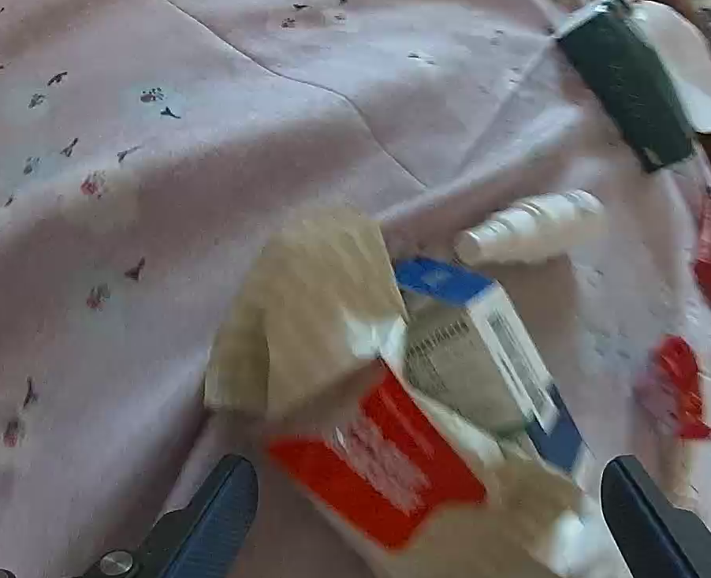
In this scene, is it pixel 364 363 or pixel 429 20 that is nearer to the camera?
pixel 364 363

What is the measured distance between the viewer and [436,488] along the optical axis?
0.410 ft

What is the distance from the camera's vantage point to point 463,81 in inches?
9.37

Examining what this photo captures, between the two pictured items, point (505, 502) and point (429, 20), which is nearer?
point (505, 502)

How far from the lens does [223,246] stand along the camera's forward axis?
147 mm

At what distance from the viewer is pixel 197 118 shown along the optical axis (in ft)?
0.49

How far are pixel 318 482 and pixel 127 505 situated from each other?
53mm

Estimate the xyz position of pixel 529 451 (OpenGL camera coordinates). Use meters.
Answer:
(0.052, -0.049, -0.134)

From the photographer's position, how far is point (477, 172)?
0.655ft

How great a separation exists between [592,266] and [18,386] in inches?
10.87

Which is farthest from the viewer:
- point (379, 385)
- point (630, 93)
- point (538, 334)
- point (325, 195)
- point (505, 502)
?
point (630, 93)

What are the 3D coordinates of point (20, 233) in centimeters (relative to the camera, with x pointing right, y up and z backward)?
(-9.5, 1.7, -11.2)

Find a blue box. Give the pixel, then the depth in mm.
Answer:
[482, 348], 138 mm

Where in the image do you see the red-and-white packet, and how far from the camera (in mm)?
(383,471), 120 mm

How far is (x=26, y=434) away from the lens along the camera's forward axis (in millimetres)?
102

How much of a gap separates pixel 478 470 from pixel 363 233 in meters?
0.07

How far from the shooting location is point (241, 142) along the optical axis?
15.6 centimetres

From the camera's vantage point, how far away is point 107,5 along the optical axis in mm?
143

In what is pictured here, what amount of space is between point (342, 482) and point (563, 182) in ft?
0.73
